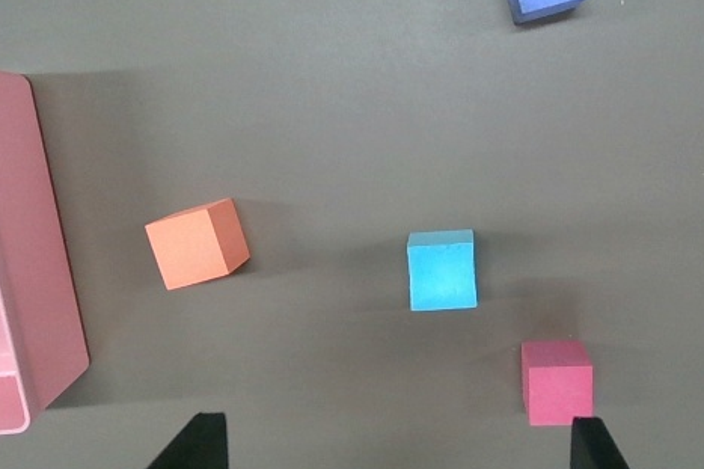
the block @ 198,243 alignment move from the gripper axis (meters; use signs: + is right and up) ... [-0.20, 0.00]
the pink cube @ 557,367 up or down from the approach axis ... down
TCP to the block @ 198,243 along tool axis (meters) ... 0.35
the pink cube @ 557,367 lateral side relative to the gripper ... right
